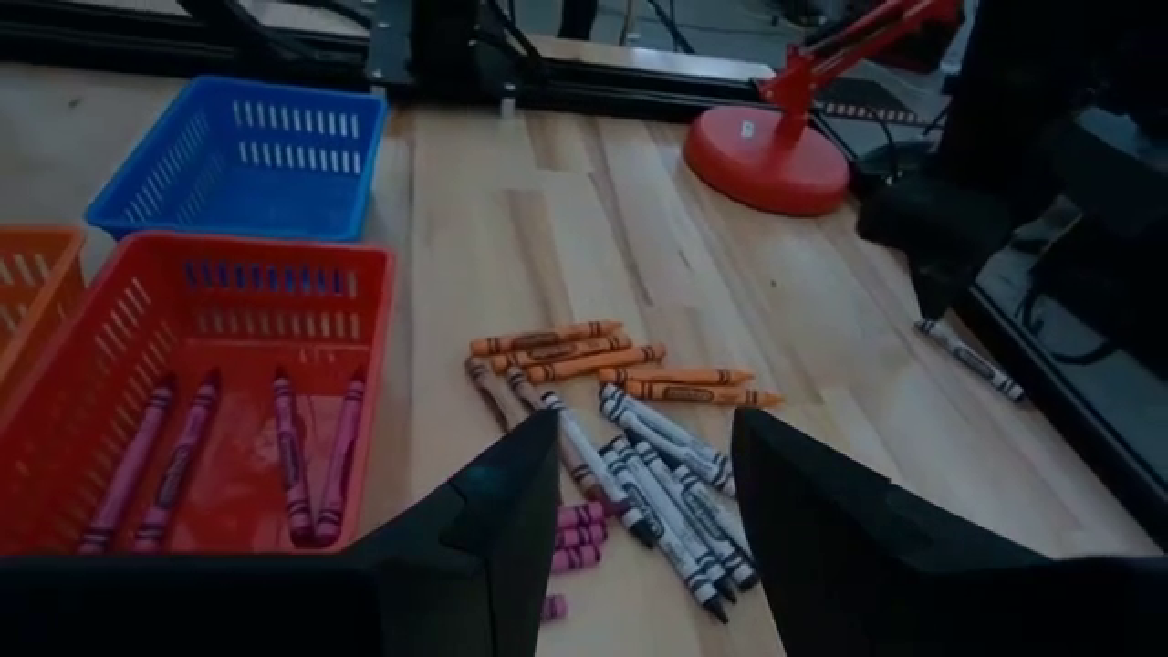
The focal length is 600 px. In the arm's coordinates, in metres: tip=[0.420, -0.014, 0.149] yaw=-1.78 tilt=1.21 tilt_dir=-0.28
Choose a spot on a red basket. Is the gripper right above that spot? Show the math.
Red basket: at (110, 300)
Where the gripper would land: below the image
Gap right in the image ≈ -0.186 m
Gap up in the image ≈ 0.112 m
Image right, in the arm's axes = (cos(yaw), sin(yaw)) = (cos(-1.78), sin(-1.78)) = (-0.208, -0.978)
Image up, in the arm's axes = (-sin(yaw), cos(yaw)) = (0.978, -0.208)
Move = gap right × image right + gap up × image up = -0.186 × (-0.208, -0.978) + 0.112 × (0.978, -0.208) = (0.148, 0.159) m
Target = tip + move = (0.420, -0.014) + (0.148, 0.159) = (0.568, 0.145) m
Distance to move = √(0.148² + 0.159²) = 0.217 m
Lined up (within 0.02 m)? 0.217 ≥ 0.02, so no
